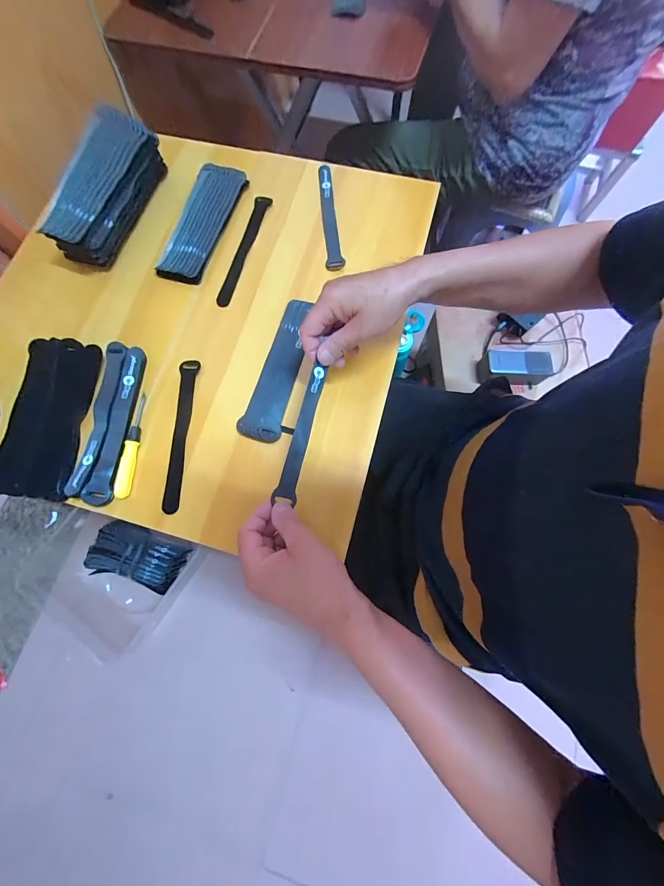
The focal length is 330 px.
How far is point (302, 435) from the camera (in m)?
0.351
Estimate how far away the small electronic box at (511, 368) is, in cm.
67.7
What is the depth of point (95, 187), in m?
0.430
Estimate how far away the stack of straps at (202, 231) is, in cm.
48.7
